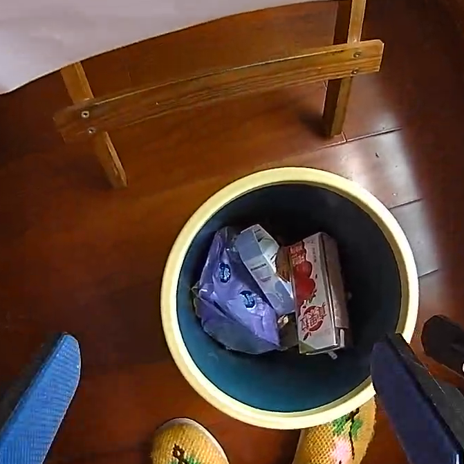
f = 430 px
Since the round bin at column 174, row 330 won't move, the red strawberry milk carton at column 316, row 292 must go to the left in the image to meet it.
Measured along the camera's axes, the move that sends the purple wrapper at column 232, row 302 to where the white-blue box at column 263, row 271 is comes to 4.0cm right, 3.7cm up and 1.4cm forward.
